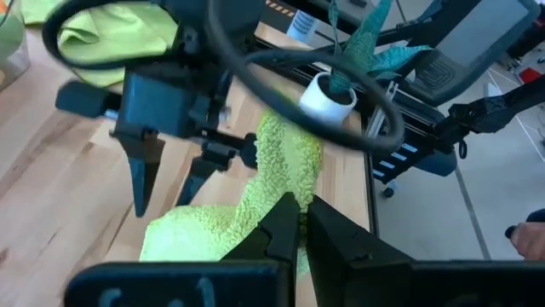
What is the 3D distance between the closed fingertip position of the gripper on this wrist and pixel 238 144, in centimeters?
14.2

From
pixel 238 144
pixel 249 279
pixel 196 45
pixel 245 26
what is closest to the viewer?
pixel 249 279

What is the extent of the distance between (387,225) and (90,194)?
5.315ft

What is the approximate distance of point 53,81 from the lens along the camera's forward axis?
386 millimetres

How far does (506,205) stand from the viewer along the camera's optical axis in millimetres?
2301

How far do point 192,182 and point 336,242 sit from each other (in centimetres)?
19.1

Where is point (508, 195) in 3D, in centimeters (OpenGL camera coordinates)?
(206.7, -35.0, -241.0)

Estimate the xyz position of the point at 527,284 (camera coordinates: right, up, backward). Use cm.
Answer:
(3.2, -1.6, -3.5)

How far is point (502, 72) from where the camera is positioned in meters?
3.702

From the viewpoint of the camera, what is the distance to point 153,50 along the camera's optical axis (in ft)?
1.587

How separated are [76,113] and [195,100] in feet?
0.378

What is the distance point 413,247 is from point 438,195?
59.6 cm

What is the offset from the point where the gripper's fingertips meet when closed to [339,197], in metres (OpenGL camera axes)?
(0.104, -0.054, -0.377)

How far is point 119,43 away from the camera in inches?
18.50

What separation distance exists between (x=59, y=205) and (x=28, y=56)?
0.235 meters

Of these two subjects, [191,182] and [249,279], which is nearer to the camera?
[249,279]

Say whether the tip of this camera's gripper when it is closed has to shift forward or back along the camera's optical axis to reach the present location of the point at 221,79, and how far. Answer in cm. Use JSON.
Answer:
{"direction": "forward", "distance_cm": 11.9}

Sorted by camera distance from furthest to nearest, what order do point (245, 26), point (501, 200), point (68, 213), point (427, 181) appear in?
point (501, 200)
point (427, 181)
point (68, 213)
point (245, 26)

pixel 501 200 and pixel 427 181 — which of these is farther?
pixel 501 200

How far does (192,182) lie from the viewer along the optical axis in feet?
0.776

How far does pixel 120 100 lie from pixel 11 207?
19.1 centimetres

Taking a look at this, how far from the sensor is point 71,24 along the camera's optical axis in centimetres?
43.1

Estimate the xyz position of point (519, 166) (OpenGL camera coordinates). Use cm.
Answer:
(253.4, -10.9, -282.0)

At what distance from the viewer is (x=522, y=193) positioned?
253.1 centimetres

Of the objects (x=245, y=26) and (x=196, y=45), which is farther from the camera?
(x=196, y=45)

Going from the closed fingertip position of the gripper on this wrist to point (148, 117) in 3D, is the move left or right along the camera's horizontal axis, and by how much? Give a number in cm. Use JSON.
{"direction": "left", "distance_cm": 9.3}

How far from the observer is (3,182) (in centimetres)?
29.7
